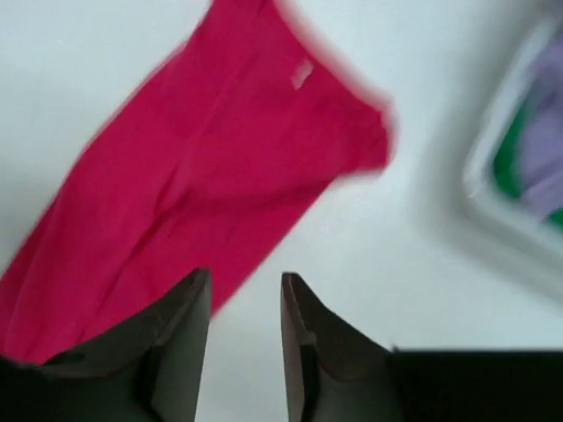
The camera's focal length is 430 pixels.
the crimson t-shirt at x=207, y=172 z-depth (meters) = 0.436
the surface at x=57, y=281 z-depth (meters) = 0.432
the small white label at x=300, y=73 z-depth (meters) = 0.441
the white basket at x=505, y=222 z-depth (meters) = 0.385
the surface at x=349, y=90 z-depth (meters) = 0.440
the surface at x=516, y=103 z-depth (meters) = 0.410
